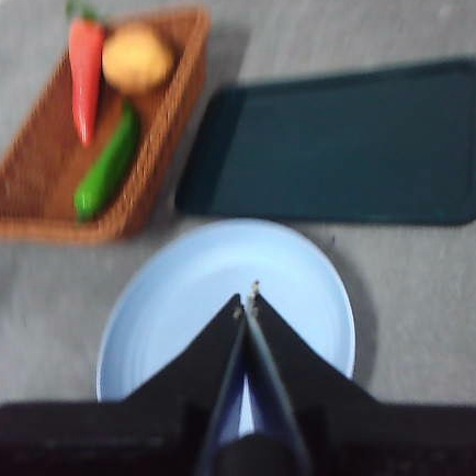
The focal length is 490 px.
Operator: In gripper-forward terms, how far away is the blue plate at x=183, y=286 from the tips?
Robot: Looks like 252 mm.
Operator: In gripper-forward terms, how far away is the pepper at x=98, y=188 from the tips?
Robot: Looks like 332 mm.
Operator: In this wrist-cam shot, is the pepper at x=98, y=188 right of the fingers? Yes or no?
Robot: No.
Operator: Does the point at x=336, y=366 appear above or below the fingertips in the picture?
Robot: In the picture, the point at x=336, y=366 is below the fingertips.
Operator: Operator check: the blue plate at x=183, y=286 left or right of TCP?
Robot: Left for the blue plate at x=183, y=286.
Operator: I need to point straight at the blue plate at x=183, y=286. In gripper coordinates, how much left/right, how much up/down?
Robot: Go 53 mm left and 139 mm down.
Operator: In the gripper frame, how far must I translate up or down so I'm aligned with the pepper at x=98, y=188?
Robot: Go 77 mm down.
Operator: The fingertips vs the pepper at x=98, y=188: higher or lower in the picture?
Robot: In the picture, the fingertips appear lower than the pepper at x=98, y=188.
